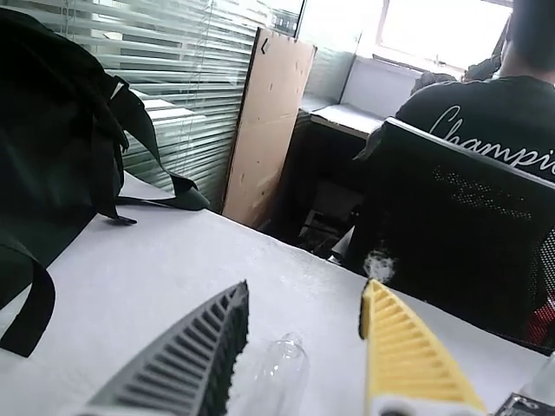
1. How far away does the black bag near (52, 156) sit from the point where this was shot (centimeters)?
Roughly 41.5cm from the viewpoint.
2. How far away does the point at (78, 138) sit from the point where this was shot (centimeters)?
Roughly 45.0cm from the viewpoint.
3. How far away does the point at (257, 211) sit from the point where this was shot (centimeters)?
Roughly 138.3cm from the viewpoint.
4. How far away does the point at (447, 278) sit from the point where this was shot (centimeters)?
Roughly 59.8cm from the viewpoint.
5. How far away does the point at (82, 160) sit from the point where this was shot (centimeters)?
Roughly 44.8cm from the viewpoint.
6. How far away does the point at (358, 390) sit from the point where this was shot (centimeters)?
Roughly 34.4cm from the viewpoint.
